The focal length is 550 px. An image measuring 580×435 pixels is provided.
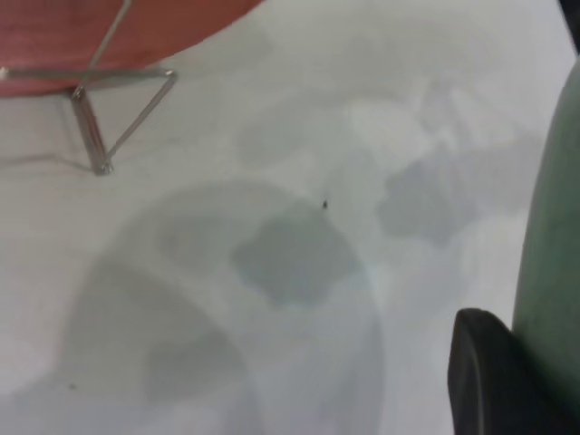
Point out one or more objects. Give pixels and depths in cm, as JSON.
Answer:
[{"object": "rack", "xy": [95, 137], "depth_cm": 26.9}]

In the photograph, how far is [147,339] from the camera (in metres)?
0.263

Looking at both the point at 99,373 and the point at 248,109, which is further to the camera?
the point at 248,109

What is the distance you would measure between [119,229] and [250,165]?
0.291 ft

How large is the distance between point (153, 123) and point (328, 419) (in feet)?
0.617

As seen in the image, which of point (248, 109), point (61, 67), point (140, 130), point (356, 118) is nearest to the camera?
point (61, 67)

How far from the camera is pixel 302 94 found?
36.1 centimetres

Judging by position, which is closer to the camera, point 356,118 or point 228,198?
point 228,198

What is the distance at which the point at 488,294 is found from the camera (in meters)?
0.430

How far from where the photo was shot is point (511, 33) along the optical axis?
1.851 ft

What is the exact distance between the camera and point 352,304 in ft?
1.131

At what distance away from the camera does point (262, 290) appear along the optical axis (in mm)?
307

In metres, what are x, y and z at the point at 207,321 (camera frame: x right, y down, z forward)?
(-0.045, 0.050, 0.283)

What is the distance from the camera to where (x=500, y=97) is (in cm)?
51.6

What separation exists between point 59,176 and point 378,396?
219 mm

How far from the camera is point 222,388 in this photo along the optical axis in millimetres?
280

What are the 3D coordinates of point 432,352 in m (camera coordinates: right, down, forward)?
(0.092, 0.087, 0.376)

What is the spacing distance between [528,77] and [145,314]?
0.468 m
